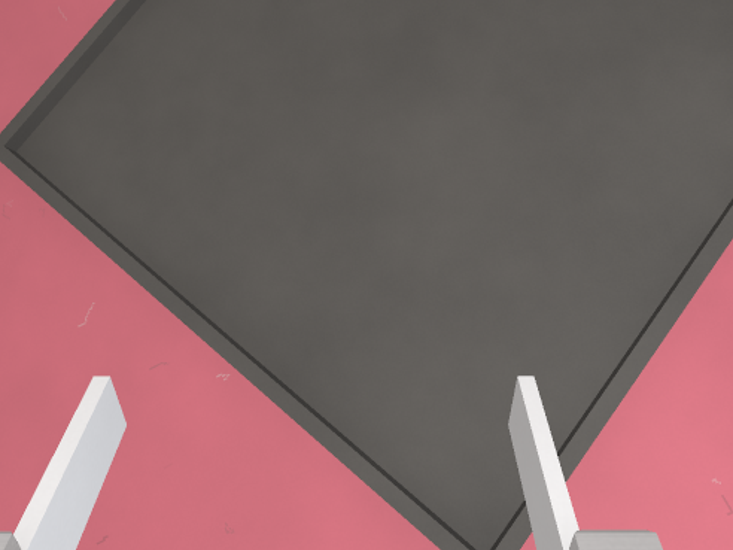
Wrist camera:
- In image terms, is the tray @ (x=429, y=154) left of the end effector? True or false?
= false
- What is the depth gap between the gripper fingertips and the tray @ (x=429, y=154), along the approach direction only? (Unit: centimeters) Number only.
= 12.0
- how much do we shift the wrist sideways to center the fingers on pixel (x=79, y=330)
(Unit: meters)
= left by 0.108
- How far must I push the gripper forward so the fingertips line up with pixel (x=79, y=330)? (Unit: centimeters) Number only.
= 8.8
